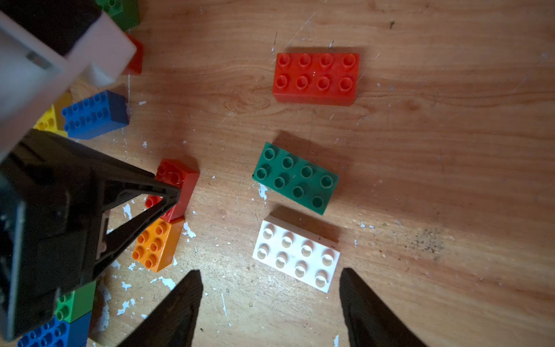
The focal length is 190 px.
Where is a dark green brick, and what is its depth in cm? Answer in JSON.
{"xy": [297, 178], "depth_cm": 15.4}
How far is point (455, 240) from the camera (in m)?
0.144
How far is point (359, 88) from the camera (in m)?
0.161
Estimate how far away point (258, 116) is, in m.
0.183
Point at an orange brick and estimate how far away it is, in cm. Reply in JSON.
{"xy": [157, 241], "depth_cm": 18.9}
